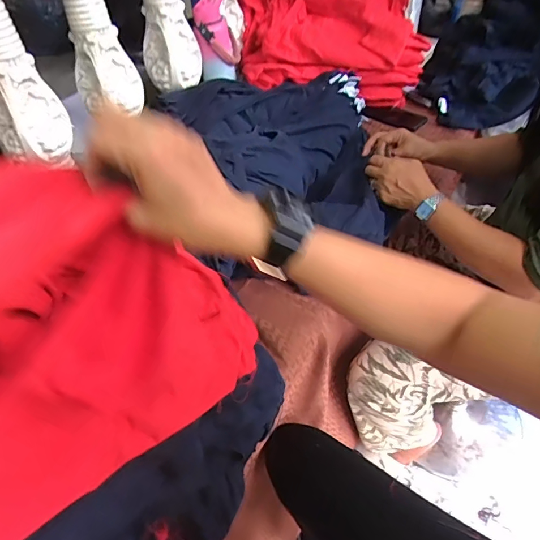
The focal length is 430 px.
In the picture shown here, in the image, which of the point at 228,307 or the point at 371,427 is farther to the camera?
the point at 371,427

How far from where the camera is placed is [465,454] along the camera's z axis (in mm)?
1126

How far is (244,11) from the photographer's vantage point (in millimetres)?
1185

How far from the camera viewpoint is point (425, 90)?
1138mm

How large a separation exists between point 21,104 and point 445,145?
2.665ft

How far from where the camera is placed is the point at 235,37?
115.3 centimetres

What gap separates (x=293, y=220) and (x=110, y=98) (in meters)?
0.777

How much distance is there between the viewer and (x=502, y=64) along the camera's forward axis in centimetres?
108.1

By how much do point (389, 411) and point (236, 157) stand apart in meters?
0.549

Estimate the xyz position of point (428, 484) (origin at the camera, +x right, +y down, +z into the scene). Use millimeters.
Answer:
(394, 534, 1092)

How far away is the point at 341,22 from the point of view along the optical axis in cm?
112.3

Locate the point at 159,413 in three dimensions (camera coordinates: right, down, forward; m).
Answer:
(-0.090, 0.116, 0.349)

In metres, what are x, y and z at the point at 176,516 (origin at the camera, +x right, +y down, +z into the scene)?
(-0.082, 0.215, 0.379)

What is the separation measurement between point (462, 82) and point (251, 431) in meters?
1.039

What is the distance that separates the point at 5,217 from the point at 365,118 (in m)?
0.936

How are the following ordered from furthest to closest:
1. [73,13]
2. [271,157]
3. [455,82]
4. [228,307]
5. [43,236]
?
[455,82], [73,13], [271,157], [228,307], [43,236]

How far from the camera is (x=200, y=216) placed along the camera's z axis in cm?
30.0

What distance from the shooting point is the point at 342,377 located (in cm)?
89.9

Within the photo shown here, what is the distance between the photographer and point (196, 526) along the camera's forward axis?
0.398 metres

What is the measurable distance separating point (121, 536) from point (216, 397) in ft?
0.407

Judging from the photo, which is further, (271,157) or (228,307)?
(271,157)

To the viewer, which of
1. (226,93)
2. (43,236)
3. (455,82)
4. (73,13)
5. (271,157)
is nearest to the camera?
(43,236)
